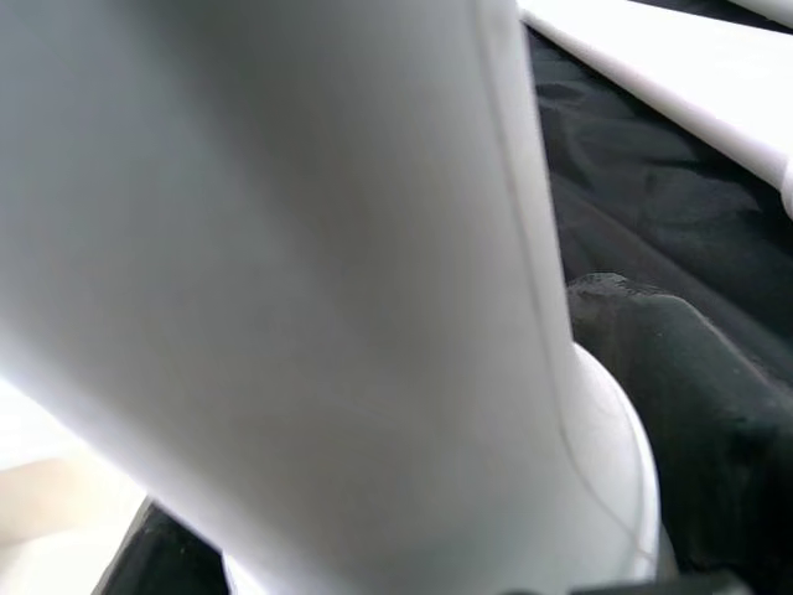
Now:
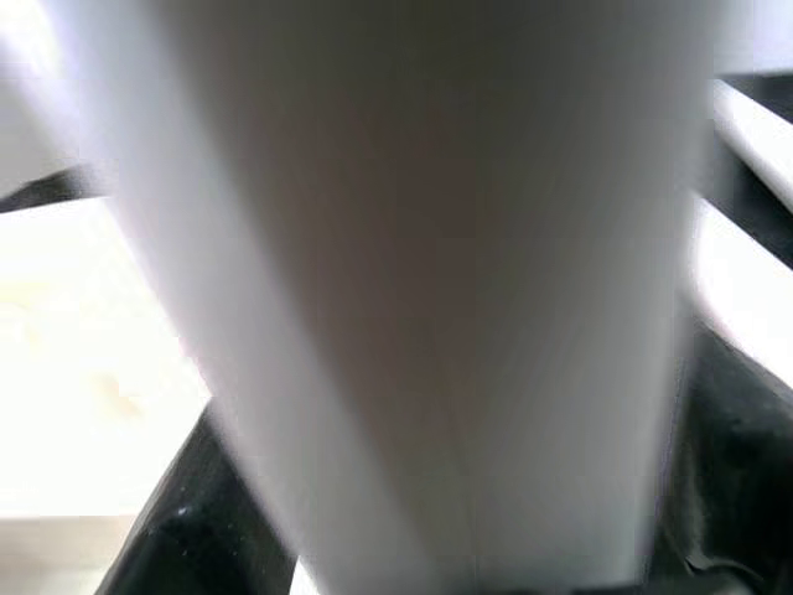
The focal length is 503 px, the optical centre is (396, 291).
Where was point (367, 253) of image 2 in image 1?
out of view
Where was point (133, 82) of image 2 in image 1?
out of view
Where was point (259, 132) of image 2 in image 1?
out of view
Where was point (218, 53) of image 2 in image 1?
out of view
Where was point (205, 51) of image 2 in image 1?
out of view
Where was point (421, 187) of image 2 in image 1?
out of view
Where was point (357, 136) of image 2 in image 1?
out of view
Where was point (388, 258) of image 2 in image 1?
out of view
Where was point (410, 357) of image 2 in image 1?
out of view
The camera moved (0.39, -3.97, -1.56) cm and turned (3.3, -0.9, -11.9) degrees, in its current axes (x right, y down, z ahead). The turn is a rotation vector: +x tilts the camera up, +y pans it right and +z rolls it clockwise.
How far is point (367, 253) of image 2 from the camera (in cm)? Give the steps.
Same point in image 1: out of view, so can't triangulate
Depth by eye ≈ 4.7 cm
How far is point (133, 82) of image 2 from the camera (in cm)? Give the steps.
Same point in image 1: out of view, so can't triangulate
Depth by eye ≈ 4.2 cm
